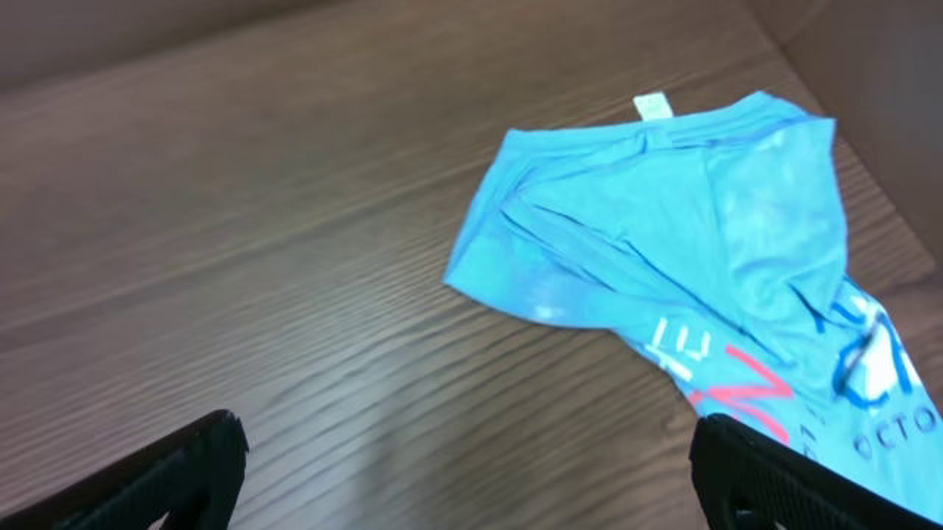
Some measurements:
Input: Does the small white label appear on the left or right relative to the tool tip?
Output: Right
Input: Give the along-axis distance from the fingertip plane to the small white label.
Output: About 310 mm
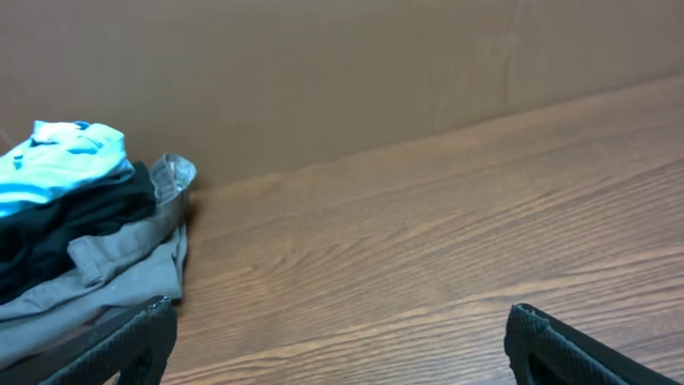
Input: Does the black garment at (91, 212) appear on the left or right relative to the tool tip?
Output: Left
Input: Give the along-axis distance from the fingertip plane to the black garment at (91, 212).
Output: About 243 mm
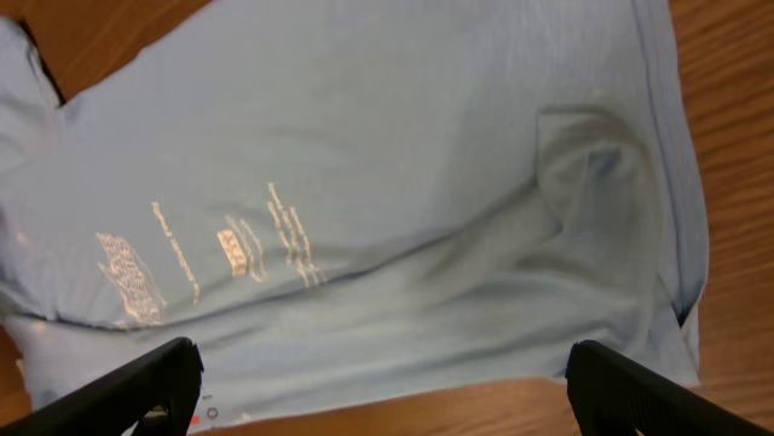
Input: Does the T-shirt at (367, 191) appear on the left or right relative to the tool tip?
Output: Left
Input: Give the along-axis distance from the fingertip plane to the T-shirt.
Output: About 189 mm
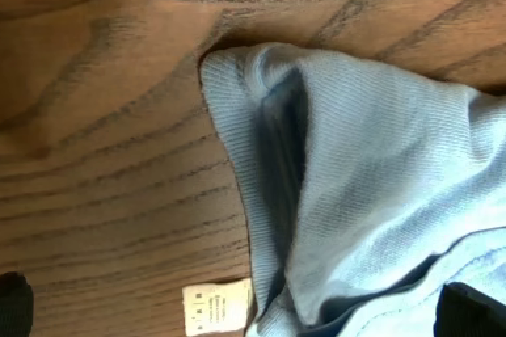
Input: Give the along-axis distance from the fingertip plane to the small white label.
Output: About 43 mm
